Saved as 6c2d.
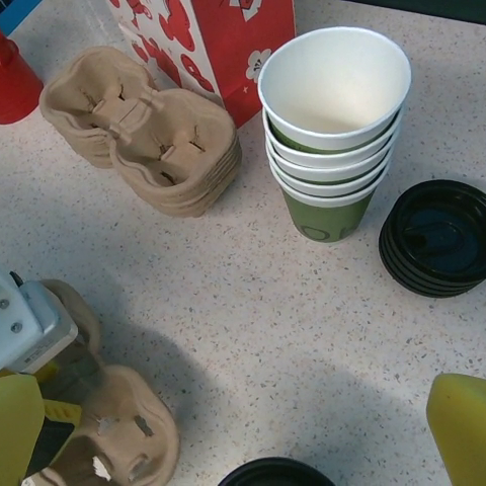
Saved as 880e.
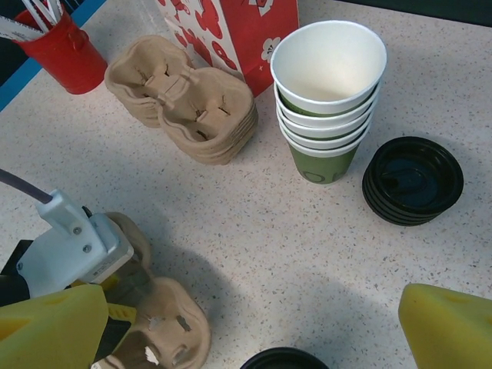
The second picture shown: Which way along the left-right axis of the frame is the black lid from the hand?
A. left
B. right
B

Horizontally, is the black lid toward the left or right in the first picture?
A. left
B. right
B

